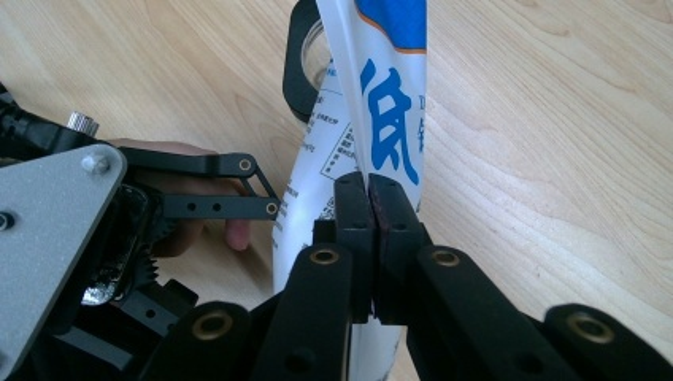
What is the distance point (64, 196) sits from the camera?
101 mm

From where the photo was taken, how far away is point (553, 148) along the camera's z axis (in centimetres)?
25.2

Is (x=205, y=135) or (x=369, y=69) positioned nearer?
(x=369, y=69)

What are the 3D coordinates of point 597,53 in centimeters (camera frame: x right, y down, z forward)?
(19.9, -10.4, 26.0)

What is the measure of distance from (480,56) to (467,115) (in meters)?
0.049

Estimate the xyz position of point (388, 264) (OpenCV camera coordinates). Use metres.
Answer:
(0.012, 0.017, 0.080)

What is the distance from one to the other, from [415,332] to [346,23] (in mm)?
83

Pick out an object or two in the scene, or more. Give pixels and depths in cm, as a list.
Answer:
- white pouch [381, 96]: 12.1 cm

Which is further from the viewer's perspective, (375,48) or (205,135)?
(205,135)

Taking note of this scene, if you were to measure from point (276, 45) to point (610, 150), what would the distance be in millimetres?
263

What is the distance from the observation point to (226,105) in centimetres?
27.0

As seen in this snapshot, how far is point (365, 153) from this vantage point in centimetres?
11.8

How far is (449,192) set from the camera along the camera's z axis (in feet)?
0.825

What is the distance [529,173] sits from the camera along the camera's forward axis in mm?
250

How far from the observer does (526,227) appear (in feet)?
0.805

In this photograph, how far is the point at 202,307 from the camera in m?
0.060

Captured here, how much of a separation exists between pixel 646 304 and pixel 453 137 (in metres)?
0.173
